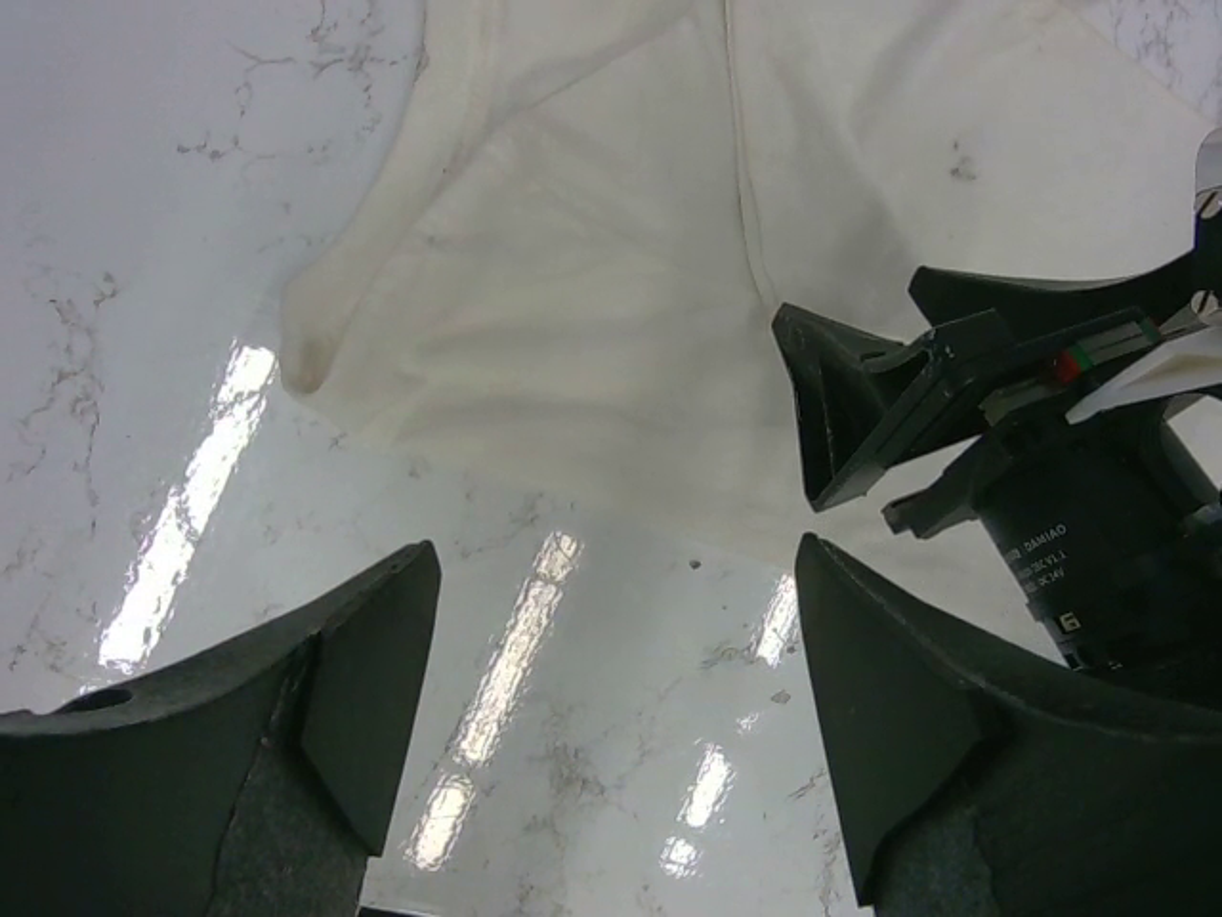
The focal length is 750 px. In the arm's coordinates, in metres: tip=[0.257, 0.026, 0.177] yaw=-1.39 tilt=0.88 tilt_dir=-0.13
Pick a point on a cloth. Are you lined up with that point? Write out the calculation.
Cloth: pixel (617, 176)
Spot straight below the gripper: (473, 487)
Gap right in the picture ≈ 0.060 m
Gap up in the picture ≈ 0.128 m
Picture right, in the arm's axes = (cos(yaw), sin(yaw)) = (cos(-1.39), sin(-1.39)) = (0.180, -0.984)
Picture up, in the arm's axes = (-sin(yaw), cos(yaw)) = (0.984, 0.180)
Move = gap right · picture right + gap up · picture up = 0.060 · (0.180, -0.984) + 0.128 · (0.984, 0.180) = (0.137, -0.036) m
Goal = tip + move = (0.257, 0.026) + (0.137, -0.036) = (0.394, -0.010) m
Distance to move = √(0.137² + (-0.036)²) = 0.142 m
Lined up (within 0.02 m)? 0.142 ≥ 0.02, so no
